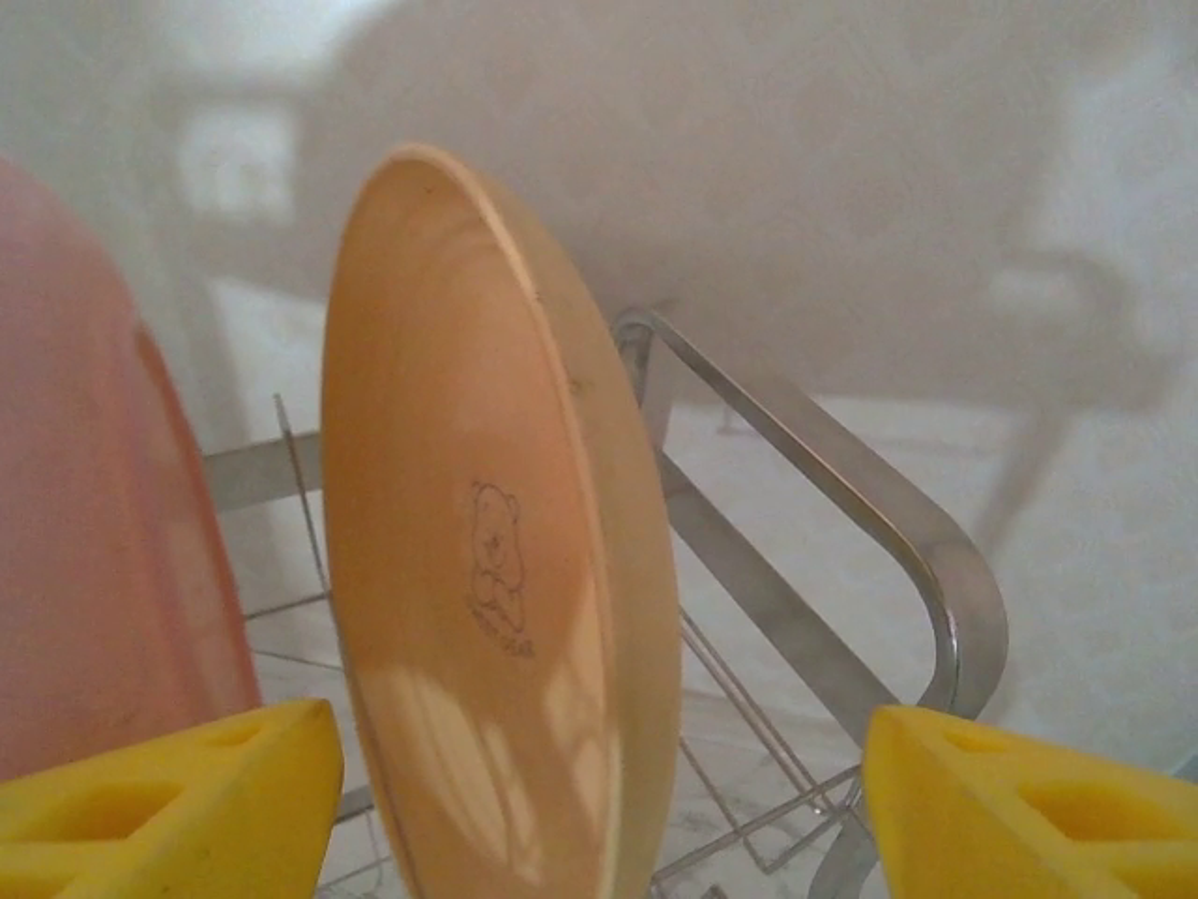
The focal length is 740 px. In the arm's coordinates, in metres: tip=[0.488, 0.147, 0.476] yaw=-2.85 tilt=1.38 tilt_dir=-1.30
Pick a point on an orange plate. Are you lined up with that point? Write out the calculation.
Orange plate: at (496, 564)
Going straight down, the gripper lands at: (589, 825)
Gap right in the image ≈ -0.022 m
Gap up in the image ≈ 0.085 m
Image right, in the arm's axes = (cos(yaw), sin(yaw)) = (cos(-2.85), sin(-2.85)) = (-0.958, -0.287)
Image up, in the arm's axes = (-sin(yaw), cos(yaw)) = (0.287, -0.958)
Move = gap right × image right + gap up × image up = -0.022 × (-0.958, -0.287) + 0.085 × (0.287, -0.958) = (0.045, -0.075) m
Target = tip + move = (0.488, 0.147) + (0.045, -0.075) = (0.533, 0.072) m
Length of the move = √(0.045² + (-0.075)²) = 0.087 m
Lined up (within 0.02 m)? 0.087 ≥ 0.02, so no
